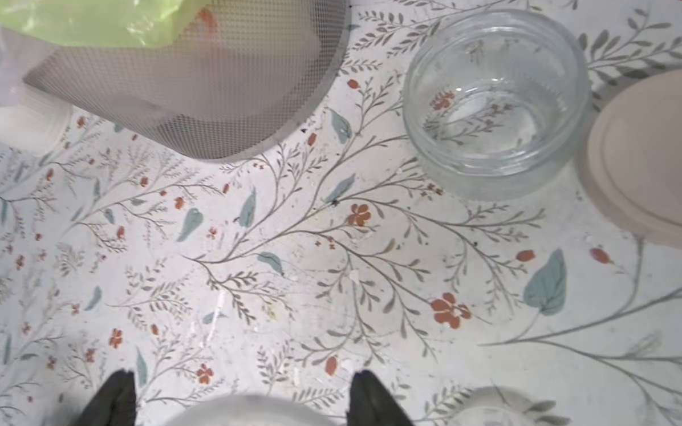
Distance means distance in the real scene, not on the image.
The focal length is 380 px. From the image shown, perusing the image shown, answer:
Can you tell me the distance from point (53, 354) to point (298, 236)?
287 millimetres

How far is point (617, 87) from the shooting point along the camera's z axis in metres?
0.252

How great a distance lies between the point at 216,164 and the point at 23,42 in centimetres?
20.2

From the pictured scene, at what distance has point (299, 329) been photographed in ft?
0.904

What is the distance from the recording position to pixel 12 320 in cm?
37.5

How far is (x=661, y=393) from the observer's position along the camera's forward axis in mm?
222

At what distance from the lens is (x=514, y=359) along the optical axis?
23.9 centimetres

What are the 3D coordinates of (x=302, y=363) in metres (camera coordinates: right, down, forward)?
(-0.029, 0.094, 0.270)

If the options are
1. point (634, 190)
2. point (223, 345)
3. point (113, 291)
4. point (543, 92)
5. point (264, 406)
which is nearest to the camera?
point (264, 406)

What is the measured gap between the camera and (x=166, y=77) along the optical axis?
7.98 inches

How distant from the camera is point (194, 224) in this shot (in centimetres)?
32.3

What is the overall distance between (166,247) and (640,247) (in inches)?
12.44

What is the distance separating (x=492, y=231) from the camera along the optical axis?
10.03 inches

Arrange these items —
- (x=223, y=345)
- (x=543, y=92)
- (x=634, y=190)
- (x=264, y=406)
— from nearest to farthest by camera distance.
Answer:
(x=264, y=406)
(x=634, y=190)
(x=543, y=92)
(x=223, y=345)

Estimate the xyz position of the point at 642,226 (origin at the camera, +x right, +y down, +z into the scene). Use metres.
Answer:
(0.137, 0.004, 0.223)

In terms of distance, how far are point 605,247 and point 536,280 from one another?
0.035 meters

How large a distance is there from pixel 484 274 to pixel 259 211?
6.23 inches

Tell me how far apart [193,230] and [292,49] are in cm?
17.0

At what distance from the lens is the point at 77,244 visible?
365mm

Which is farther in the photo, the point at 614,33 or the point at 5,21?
the point at 614,33

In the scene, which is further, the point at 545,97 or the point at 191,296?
the point at 191,296

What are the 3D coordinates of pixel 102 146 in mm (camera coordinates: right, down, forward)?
(-272, -70, 387)

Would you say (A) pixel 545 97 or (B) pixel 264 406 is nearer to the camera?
(B) pixel 264 406
